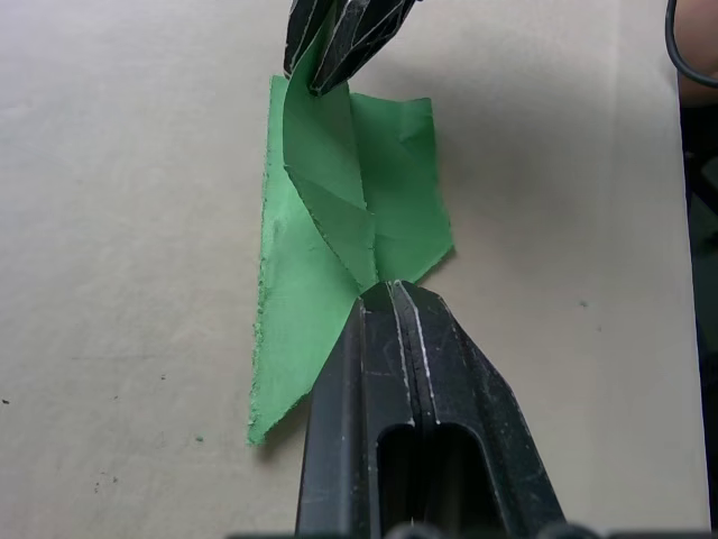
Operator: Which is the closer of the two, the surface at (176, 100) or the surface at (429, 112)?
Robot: The surface at (176, 100).
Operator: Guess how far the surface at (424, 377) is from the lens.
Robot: 62 mm.
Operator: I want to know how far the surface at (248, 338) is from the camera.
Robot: 122 mm.
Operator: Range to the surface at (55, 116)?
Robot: 146 mm.
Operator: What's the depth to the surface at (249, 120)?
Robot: 172 mm.
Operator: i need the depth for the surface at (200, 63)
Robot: 183 mm.
